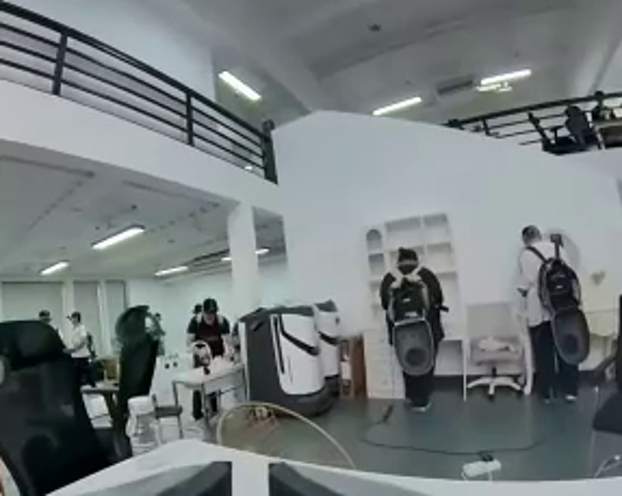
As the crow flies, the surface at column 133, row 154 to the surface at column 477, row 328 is 3.75m.
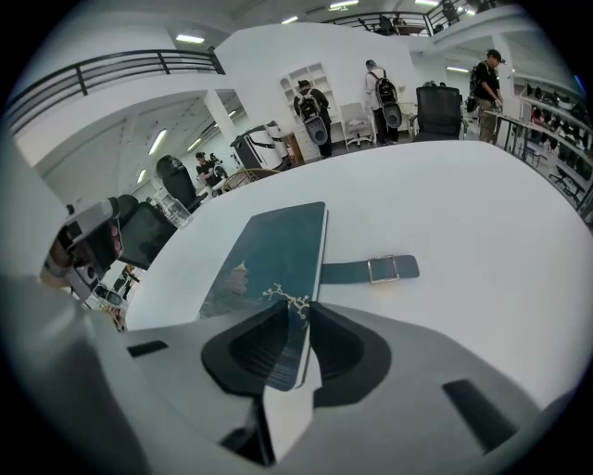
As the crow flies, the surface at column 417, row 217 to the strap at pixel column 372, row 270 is 0.10m.
